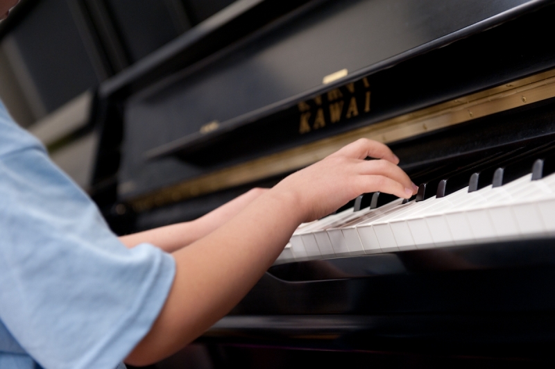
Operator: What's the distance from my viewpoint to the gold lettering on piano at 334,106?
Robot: I'd estimate 89.9 cm.
